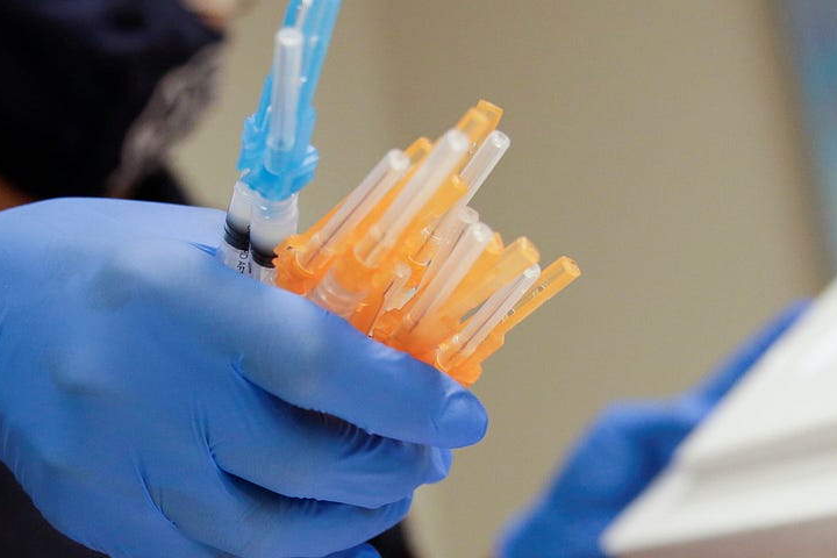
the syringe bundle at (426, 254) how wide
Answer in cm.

About 8.5 cm across.

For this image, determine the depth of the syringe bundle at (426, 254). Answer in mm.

Approximately 412 mm.

